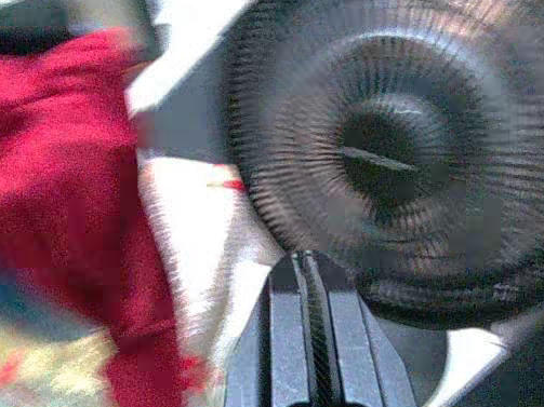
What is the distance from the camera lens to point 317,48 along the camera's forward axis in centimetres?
36.9

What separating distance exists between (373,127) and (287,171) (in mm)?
102

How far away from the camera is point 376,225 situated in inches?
16.53

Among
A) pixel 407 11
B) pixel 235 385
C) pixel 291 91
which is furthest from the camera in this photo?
pixel 291 91

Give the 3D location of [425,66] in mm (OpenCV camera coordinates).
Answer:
(112, -101, 327)

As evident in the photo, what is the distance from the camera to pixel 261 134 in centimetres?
43.7

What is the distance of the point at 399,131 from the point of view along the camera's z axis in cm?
36.2

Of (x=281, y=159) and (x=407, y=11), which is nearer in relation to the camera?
(x=407, y=11)

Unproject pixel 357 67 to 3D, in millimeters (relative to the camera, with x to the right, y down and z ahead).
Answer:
(69, -109, 358)

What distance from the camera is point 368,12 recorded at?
33.2 cm

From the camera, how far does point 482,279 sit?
37.5 centimetres

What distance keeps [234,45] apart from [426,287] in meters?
0.280

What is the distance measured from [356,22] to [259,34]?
8.7 centimetres

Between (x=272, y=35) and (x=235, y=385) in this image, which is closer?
(x=235, y=385)

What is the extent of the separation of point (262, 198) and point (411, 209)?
148 mm

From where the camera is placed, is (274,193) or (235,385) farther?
(274,193)

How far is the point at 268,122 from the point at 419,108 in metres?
0.145

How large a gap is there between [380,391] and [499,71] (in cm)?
30.1

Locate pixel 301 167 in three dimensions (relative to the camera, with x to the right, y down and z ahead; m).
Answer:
(0.028, -0.035, 0.436)

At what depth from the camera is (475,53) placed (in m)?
0.309

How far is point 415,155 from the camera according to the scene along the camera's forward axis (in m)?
0.366

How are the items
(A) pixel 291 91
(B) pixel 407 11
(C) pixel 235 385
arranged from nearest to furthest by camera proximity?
(C) pixel 235 385, (B) pixel 407 11, (A) pixel 291 91

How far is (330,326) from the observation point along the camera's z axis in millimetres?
79
